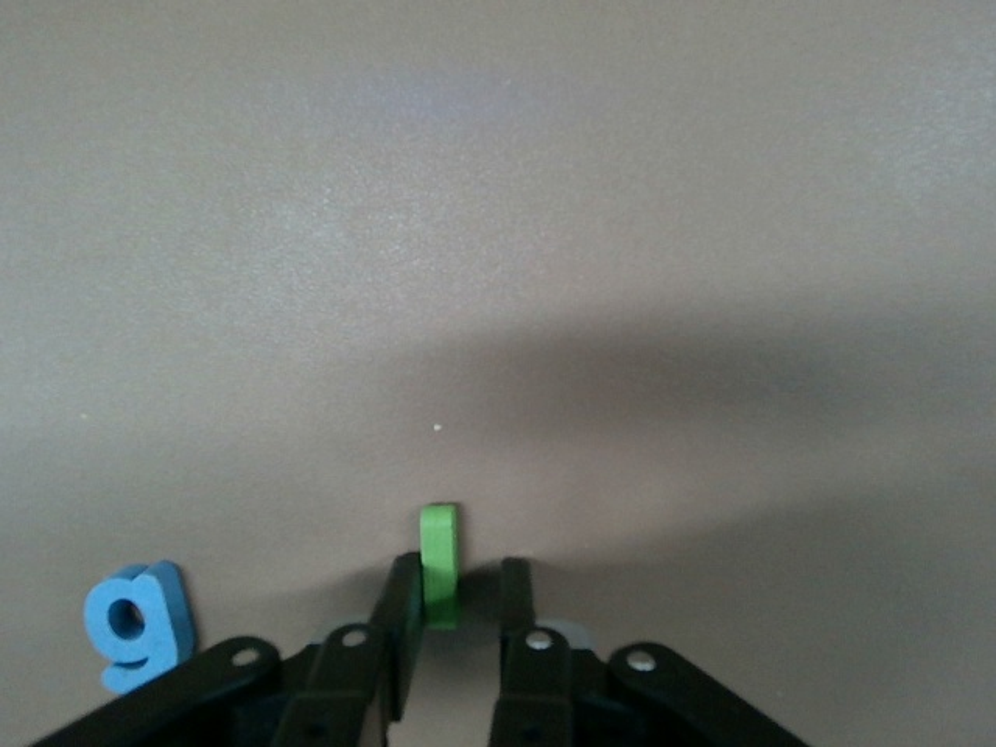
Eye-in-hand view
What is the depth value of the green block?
15.1 cm.
